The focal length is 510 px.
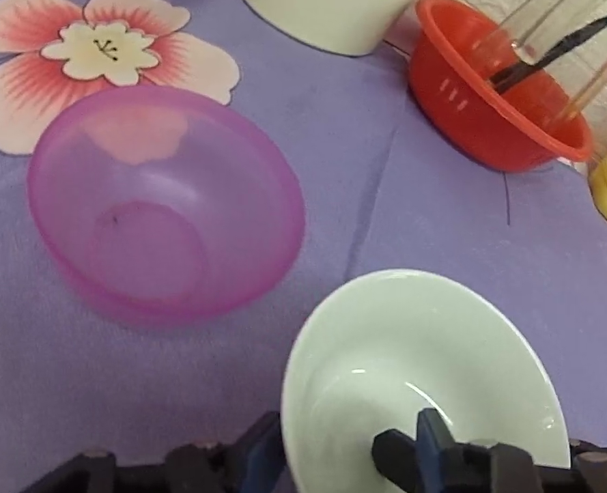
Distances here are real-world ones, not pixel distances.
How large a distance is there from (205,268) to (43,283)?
0.217 feet

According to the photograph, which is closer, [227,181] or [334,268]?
[227,181]

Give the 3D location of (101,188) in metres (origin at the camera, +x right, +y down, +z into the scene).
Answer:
(-0.084, -0.025, 0.199)

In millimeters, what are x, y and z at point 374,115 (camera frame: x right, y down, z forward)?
(46, -89, 334)

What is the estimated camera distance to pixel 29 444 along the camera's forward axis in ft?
0.45

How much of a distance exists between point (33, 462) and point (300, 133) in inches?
8.46

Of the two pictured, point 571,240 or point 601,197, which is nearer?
point 571,240

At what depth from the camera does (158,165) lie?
0.21 metres

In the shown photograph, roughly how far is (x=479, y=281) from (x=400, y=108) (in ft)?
0.47

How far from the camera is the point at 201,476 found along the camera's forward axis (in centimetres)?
8.4

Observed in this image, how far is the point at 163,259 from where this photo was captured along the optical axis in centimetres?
20.0

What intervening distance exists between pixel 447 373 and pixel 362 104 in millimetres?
216

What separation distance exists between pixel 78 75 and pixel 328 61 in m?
0.18

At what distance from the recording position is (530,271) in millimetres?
321

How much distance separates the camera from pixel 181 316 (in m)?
0.15

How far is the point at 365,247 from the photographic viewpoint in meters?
0.26

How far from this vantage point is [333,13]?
33.1cm

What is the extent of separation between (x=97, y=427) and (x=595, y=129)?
551 mm

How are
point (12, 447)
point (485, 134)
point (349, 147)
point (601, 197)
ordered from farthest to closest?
point (601, 197)
point (485, 134)
point (349, 147)
point (12, 447)

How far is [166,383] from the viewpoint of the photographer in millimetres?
172

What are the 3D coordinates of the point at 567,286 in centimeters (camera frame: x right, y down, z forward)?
(19.1, 2.7, 33.5)

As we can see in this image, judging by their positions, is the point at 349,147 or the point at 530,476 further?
the point at 349,147

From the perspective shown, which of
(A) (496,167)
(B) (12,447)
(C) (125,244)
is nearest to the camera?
(B) (12,447)
